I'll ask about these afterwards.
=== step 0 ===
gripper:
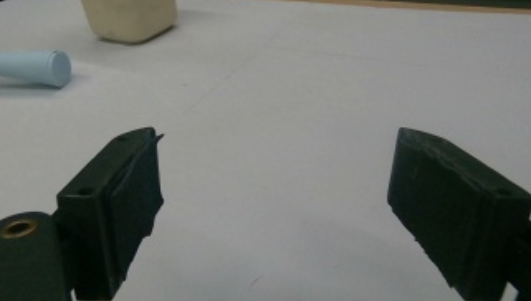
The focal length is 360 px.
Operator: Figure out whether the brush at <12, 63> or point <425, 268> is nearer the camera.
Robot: Point <425, 268>
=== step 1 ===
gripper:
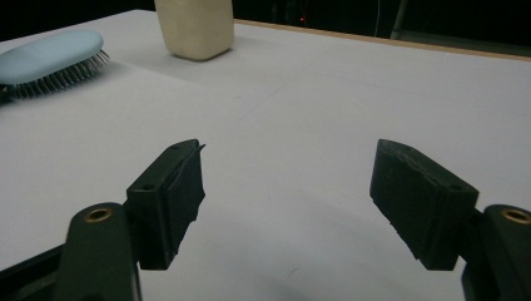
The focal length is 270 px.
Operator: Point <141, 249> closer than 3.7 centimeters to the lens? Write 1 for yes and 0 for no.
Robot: 0
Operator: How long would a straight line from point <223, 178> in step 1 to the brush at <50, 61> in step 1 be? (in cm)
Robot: 25.7 centimeters
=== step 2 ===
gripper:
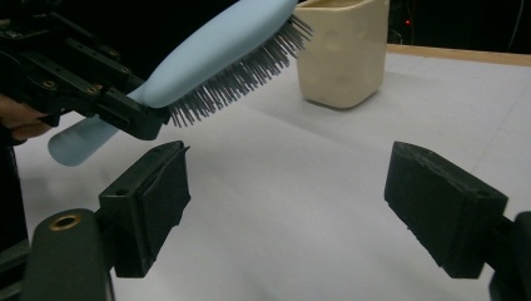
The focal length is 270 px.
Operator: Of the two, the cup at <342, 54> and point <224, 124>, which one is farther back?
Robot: Point <224, 124>
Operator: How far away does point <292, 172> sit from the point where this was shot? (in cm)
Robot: 24.0 centimeters
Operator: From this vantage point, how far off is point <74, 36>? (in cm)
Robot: 20.6 centimeters
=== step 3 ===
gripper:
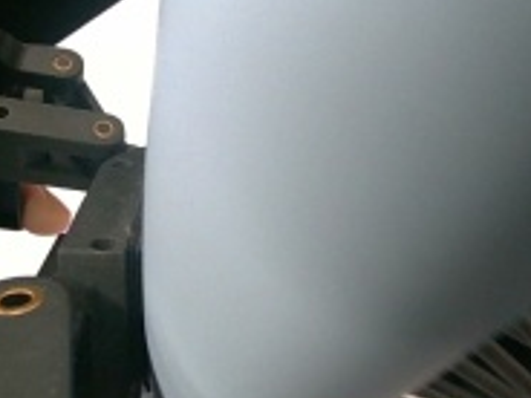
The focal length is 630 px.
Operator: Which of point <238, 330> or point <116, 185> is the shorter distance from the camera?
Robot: Point <238, 330>
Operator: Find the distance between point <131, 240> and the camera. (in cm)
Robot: 8.6 centimeters
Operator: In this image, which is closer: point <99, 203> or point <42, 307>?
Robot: Point <42, 307>
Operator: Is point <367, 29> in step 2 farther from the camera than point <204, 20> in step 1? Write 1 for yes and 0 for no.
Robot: 0
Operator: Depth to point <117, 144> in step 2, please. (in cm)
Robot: 33.7 centimeters
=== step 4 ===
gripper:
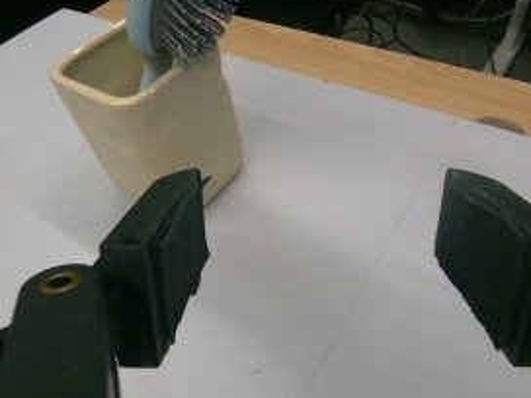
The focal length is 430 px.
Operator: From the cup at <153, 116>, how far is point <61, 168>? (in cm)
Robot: 16.9 centimeters
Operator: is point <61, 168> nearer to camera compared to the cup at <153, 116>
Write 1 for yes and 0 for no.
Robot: 0
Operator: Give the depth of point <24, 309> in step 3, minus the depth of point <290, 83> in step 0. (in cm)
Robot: -21.6 centimeters
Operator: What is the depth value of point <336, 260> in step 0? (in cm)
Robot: 15.9 centimeters
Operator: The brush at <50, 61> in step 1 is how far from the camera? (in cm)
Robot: 29.4 centimeters
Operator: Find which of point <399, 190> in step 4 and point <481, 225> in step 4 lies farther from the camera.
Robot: Point <399, 190> in step 4
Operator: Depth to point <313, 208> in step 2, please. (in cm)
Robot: 20.3 centimeters
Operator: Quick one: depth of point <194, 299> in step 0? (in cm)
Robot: 14.7 centimeters
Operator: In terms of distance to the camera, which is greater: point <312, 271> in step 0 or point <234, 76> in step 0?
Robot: Point <234, 76> in step 0
